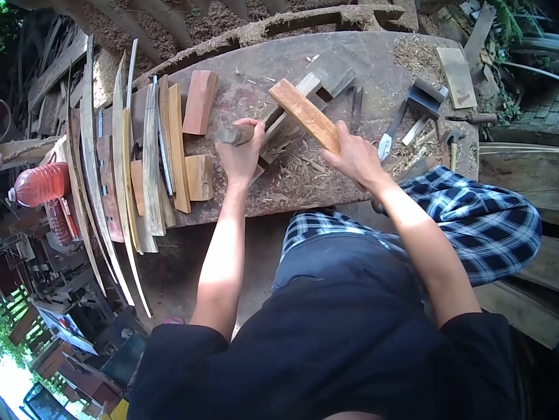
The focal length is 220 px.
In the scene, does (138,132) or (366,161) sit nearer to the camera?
(366,161)

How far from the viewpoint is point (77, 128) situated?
57.7cm

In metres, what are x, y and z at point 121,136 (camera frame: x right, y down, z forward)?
(-0.510, -0.241, 0.562)

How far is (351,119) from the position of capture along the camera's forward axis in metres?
0.518

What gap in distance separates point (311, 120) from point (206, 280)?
0.354m

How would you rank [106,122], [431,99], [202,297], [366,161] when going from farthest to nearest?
[106,122]
[431,99]
[366,161]
[202,297]

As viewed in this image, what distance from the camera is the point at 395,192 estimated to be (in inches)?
13.00

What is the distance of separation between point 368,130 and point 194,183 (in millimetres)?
499

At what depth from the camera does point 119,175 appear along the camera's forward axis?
613 millimetres

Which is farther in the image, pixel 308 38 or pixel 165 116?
pixel 165 116

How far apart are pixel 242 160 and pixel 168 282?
159.4 cm

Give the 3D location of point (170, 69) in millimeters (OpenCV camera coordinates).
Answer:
(-372, -490, 596)

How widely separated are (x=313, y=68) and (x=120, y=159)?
0.655 metres

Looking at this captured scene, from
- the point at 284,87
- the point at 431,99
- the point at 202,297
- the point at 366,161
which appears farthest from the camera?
the point at 431,99

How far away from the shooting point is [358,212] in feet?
3.926

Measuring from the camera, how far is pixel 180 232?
1.413m

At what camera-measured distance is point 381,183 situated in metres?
0.348

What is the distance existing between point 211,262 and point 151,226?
0.393m

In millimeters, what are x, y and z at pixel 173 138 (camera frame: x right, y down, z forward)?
(-293, -202, 552)

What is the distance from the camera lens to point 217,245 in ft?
1.166

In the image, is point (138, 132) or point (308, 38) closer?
point (308, 38)

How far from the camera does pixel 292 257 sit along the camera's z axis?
0.403 m

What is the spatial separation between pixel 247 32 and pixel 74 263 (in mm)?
1994
